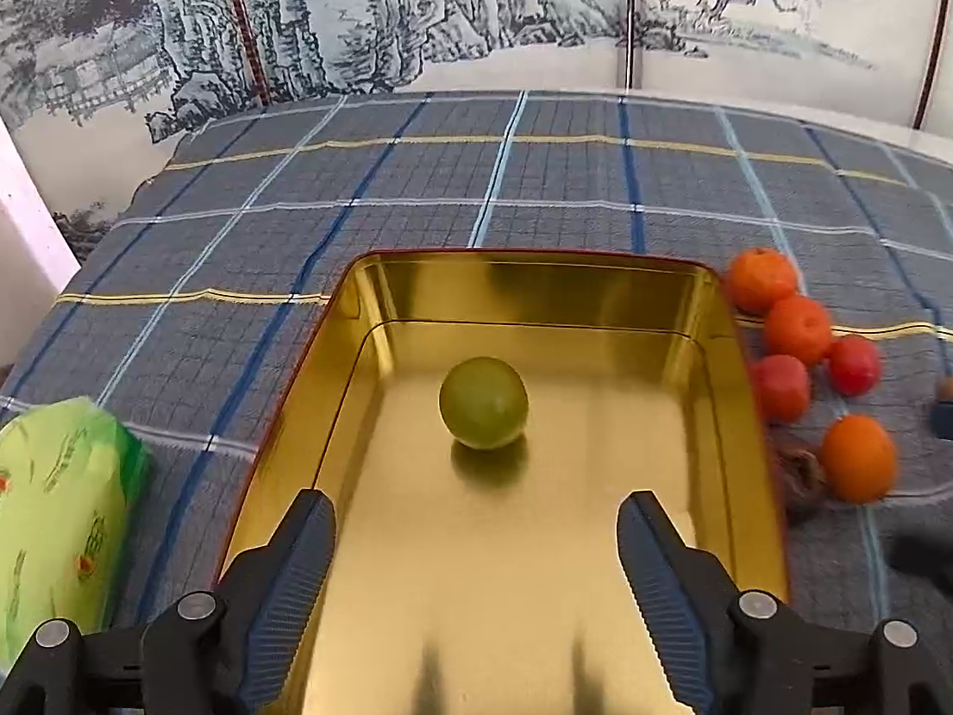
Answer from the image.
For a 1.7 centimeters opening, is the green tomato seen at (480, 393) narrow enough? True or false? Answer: False.
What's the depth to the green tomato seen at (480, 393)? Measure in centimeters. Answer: ~20.6 centimeters.
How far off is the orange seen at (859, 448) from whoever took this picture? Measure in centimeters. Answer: ~17.3 centimeters.
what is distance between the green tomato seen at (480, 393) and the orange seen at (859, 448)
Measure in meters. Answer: ~0.159 meters.
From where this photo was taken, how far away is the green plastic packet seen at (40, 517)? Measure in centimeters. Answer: ~15.4 centimeters.
